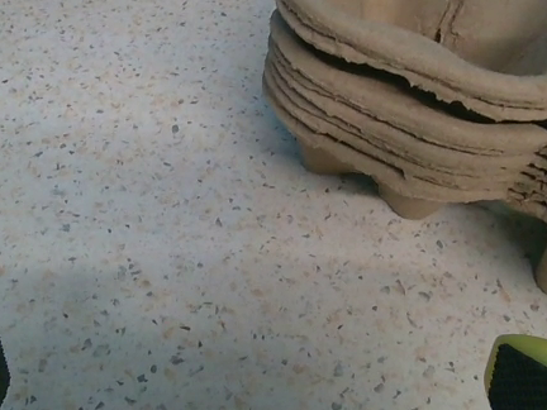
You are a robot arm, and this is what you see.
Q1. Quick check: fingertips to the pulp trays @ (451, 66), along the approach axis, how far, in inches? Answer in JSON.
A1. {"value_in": 2.7}

